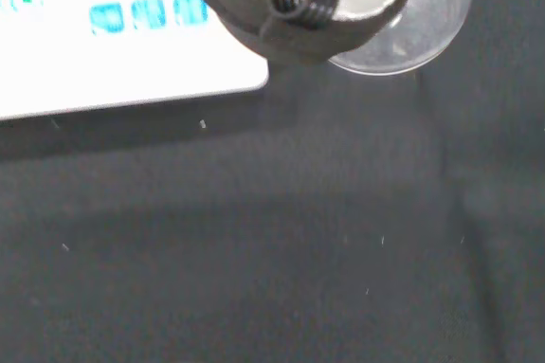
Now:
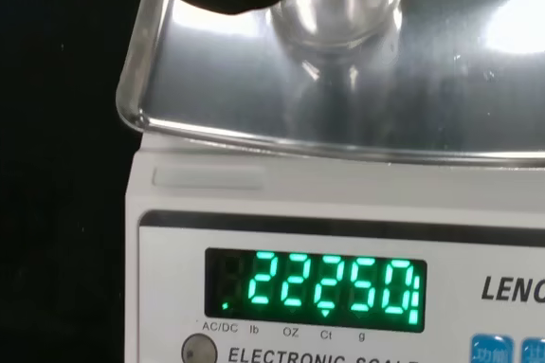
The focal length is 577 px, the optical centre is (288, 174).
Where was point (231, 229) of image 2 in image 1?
out of view
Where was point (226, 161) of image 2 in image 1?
out of view
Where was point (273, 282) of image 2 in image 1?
out of view
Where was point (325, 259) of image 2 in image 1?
out of view
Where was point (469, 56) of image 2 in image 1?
out of view
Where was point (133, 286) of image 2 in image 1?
out of view
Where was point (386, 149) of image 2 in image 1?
out of view
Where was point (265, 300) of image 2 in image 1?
out of view
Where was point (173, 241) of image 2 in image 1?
out of view
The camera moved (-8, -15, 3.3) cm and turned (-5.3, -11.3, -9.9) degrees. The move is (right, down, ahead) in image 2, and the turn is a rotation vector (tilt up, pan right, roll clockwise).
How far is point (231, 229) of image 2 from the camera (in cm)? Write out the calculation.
Match in image 1: out of view, so can't triangulate
Depth by eye: about 20.4 cm
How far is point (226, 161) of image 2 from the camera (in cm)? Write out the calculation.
Match in image 1: out of view, so can't triangulate
Depth by eye: about 20.6 cm
